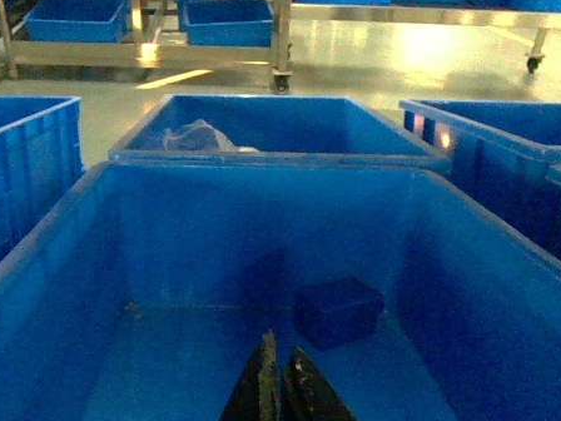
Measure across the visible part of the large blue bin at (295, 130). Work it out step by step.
Physical span ≈ 34.5 cm
Endpoints: (137, 124), (413, 136)
Span in the image = √((413 − 137)² + (136 − 124)²) = 276 px
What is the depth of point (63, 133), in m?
0.853
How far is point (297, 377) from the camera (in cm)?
8.7
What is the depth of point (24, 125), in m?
0.680
